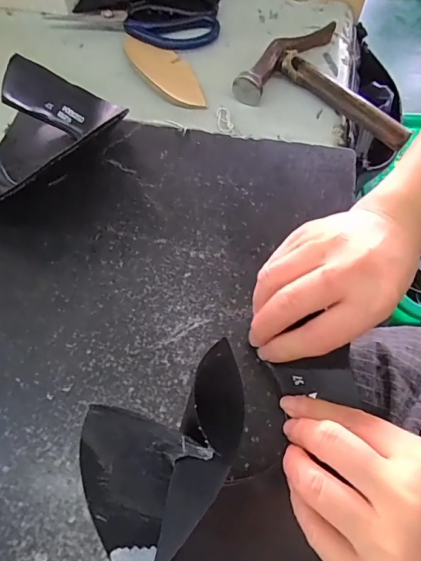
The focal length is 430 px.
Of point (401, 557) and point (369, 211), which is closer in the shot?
point (401, 557)

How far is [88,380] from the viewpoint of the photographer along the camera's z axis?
0.877 feet

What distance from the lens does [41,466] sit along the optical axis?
0.243 m

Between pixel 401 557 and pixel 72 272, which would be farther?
pixel 72 272

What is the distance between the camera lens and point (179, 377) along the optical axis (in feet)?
0.879

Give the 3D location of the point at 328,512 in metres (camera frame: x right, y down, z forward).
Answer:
(0.051, 0.101, 0.189)

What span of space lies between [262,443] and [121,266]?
0.496ft

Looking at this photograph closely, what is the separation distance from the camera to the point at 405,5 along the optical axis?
1861 millimetres

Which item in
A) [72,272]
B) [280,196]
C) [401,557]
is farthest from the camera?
[280,196]

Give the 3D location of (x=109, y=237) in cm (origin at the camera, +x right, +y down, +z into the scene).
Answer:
(-7.5, -3.2, 31.8)

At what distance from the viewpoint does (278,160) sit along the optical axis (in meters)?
0.356

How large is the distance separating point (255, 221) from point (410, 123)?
0.478 m

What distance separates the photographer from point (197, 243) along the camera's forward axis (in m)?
0.316

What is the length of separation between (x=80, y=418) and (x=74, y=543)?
6.4 cm

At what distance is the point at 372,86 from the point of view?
51.5 centimetres

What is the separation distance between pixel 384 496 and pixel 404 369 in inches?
8.38

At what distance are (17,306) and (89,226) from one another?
0.077 m

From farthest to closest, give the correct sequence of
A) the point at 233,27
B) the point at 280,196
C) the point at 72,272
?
the point at 233,27 → the point at 280,196 → the point at 72,272

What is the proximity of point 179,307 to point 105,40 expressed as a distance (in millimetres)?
349

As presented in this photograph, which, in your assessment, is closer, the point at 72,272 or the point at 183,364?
the point at 183,364

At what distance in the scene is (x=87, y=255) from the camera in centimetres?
31.0

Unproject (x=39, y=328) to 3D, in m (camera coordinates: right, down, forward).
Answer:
(-0.113, 0.032, 0.283)

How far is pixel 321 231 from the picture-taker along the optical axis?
244 mm
